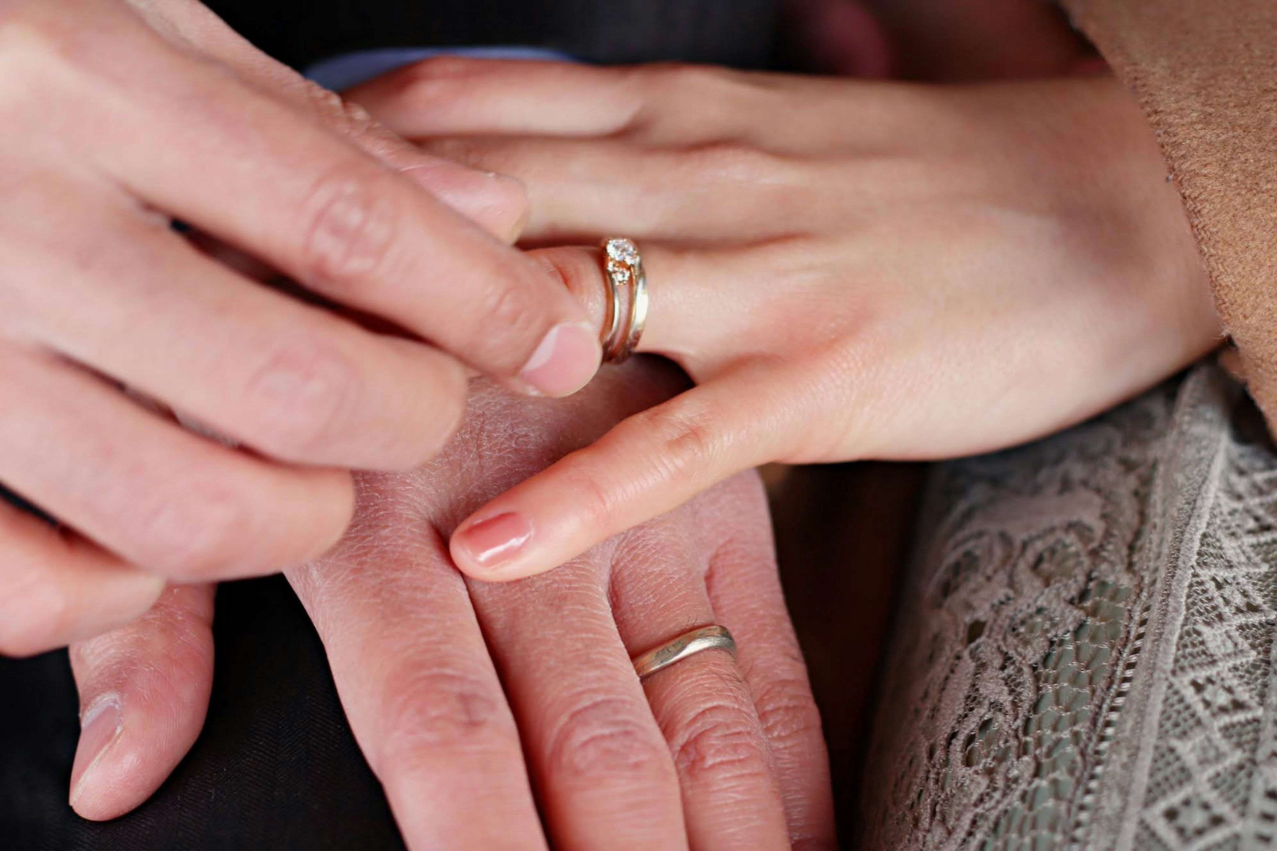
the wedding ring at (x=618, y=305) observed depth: 20.6 centimetres
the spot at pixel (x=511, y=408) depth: 21.4 centimetres
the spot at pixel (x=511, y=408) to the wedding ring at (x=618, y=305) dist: 2.5 centimetres
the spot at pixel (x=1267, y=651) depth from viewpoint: 17.8 centimetres
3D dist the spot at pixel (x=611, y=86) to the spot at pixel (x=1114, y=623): 13.1 centimetres
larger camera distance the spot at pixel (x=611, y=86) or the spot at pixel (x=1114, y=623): the spot at pixel (x=611, y=86)
